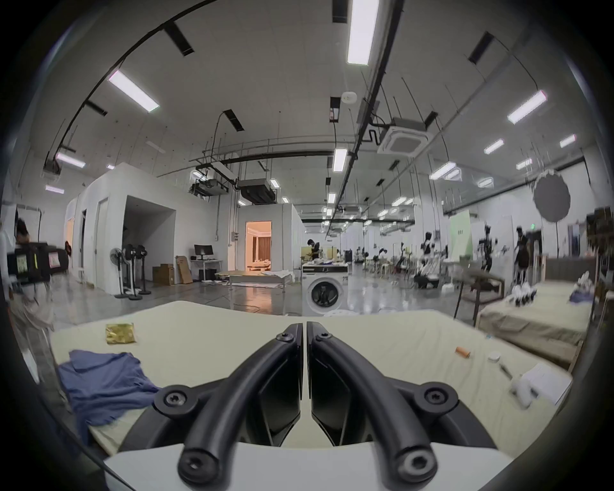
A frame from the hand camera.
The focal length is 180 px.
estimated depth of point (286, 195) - 9.40 meters.
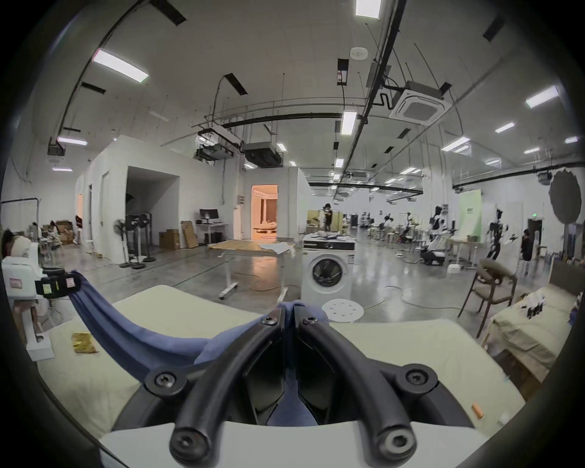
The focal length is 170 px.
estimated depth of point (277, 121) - 6.54 meters.
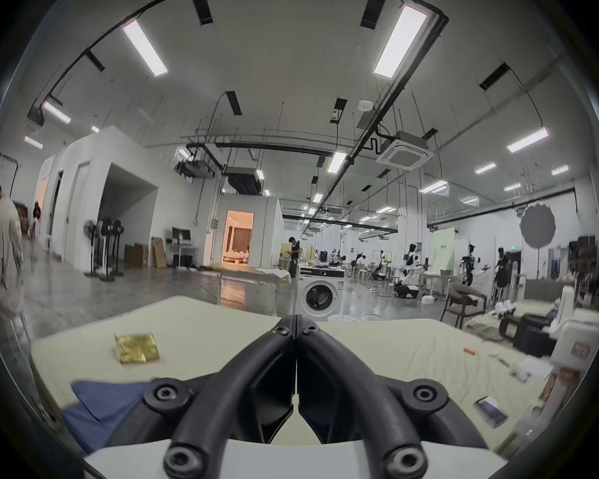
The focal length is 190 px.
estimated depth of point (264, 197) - 7.33 meters.
